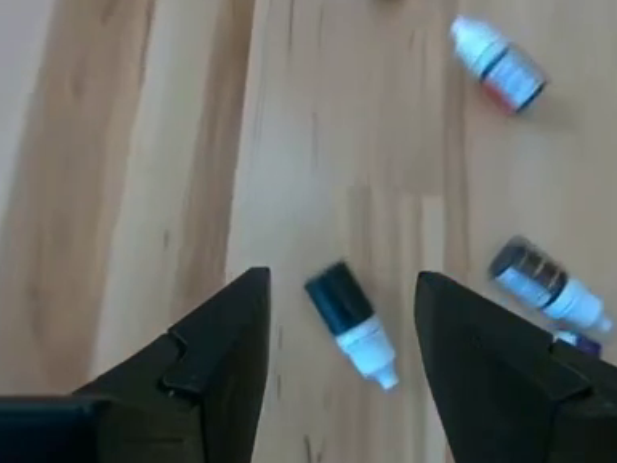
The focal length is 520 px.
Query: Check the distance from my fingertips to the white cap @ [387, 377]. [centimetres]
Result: The white cap @ [387, 377] is 9.9 cm away.
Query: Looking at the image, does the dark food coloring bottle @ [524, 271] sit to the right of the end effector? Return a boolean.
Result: true
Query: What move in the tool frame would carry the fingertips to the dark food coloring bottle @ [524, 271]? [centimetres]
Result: Shift 7.4 cm to the right, 3.6 cm down and 8.3 cm forward.
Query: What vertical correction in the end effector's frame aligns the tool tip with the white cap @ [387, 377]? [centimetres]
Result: The TCP, moving up or down in the end effector's frame to center on the white cap @ [387, 377], needs to go 7.2 cm down.
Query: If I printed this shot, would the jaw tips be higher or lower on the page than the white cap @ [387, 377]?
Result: In the shot, the jaw tips appear higher than the white cap @ [387, 377].
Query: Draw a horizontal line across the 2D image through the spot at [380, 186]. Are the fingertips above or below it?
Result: In the 2D image, the fingertips are below the spot at [380, 186].
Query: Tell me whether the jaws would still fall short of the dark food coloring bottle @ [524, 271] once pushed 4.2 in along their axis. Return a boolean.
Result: false
